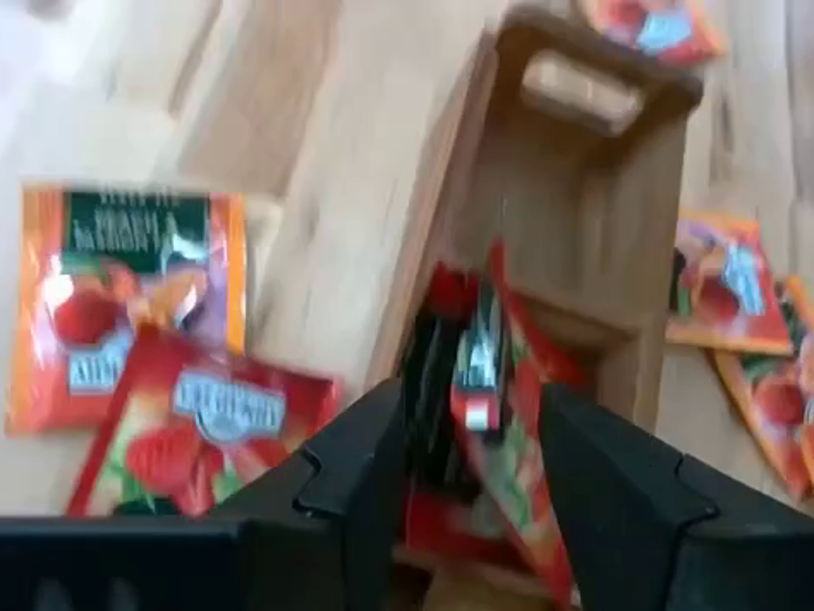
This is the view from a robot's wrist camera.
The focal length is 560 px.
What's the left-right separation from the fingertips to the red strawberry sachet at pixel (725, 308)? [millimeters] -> right: 109 millimeters
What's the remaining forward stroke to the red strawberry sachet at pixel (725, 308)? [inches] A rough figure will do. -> 5 inches
